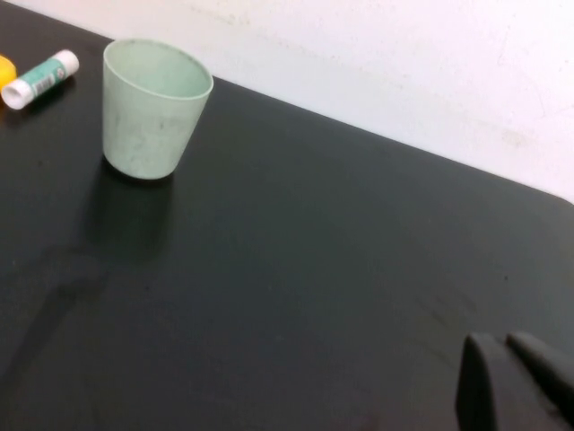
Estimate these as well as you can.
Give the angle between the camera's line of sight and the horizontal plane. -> 38°.
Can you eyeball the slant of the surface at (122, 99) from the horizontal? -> 83°.
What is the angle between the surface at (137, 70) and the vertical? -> 22°.
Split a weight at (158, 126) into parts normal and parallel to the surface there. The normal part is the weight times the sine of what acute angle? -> 9°.
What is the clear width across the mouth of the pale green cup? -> 7.6 cm.
